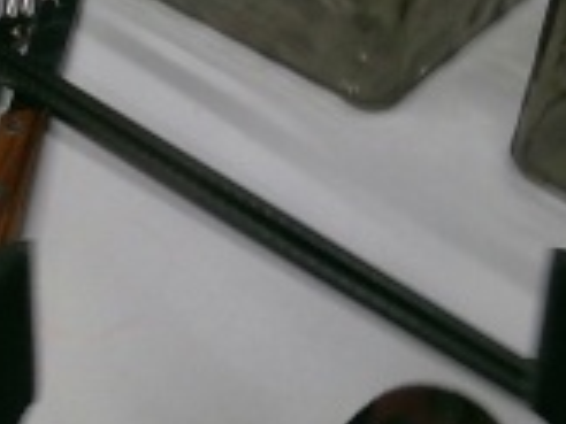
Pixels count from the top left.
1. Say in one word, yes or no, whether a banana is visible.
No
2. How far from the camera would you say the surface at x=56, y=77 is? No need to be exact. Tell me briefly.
About 236 millimetres from the camera.
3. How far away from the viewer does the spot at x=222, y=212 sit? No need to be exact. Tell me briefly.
I'd say 204 millimetres.
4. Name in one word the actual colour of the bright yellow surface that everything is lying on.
White
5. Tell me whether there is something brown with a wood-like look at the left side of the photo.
Yes, there is a brown, wood-like piece at the left edge.
